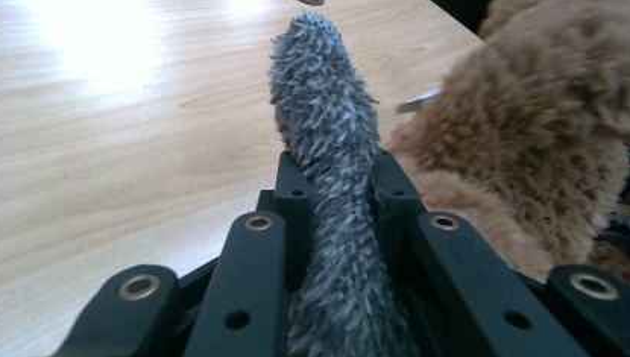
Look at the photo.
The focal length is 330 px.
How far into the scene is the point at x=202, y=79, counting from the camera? Approximately 261 mm.
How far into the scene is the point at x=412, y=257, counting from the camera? Approximately 78 mm.
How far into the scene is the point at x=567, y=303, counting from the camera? Approximately 56 mm.
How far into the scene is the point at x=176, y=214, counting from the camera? Approximately 188 mm.
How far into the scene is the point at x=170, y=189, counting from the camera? Approximately 196 mm.
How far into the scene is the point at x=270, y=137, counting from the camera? Approximately 247 mm.
